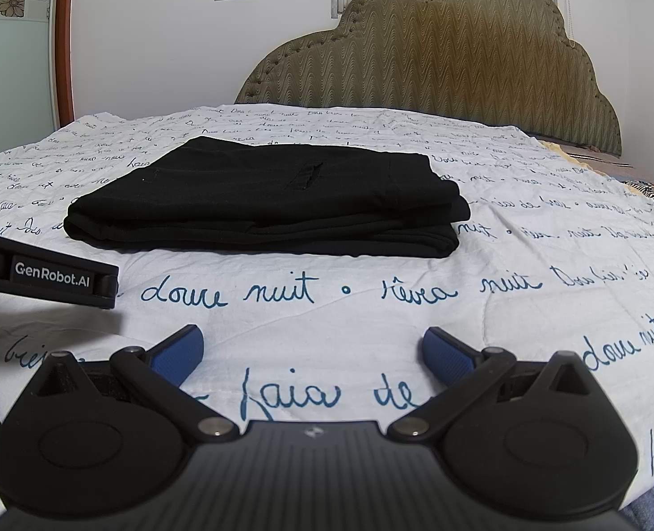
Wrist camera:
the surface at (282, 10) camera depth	100.5 cm.
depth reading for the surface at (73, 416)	5.0 cm.
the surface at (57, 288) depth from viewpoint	11.6 cm.
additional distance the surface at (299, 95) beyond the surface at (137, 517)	104.2 cm.
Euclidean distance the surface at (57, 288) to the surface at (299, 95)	114.0 cm.
